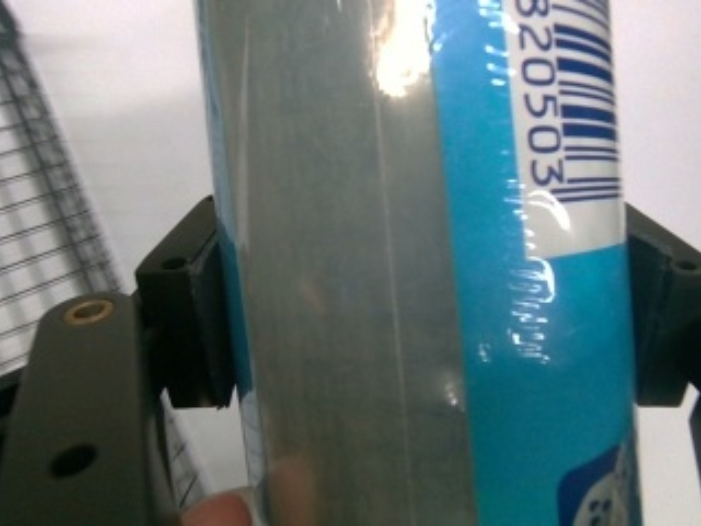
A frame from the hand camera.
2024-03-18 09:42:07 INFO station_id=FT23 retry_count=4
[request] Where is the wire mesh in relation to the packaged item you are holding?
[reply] The wire mesh is to the left of the packaged item.
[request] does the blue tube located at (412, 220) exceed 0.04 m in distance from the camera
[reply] Yes
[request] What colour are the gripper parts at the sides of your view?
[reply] Dark grey to black
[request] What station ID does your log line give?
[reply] FT23
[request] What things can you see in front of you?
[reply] A shiny wrapped package with a barcode, gripper jaws, wire mesh, a fingertip and a white surface
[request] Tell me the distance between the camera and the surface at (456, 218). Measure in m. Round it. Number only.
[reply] 0.06
